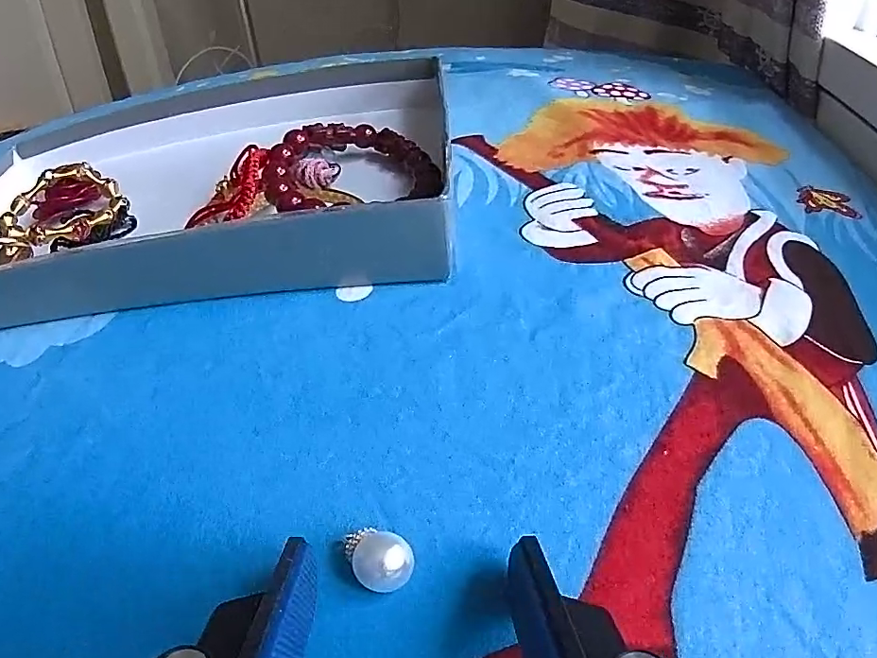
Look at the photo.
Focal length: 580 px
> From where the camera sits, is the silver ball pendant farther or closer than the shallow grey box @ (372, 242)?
closer
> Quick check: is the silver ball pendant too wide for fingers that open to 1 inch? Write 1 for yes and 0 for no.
0
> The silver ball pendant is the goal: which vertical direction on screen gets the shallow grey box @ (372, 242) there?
down
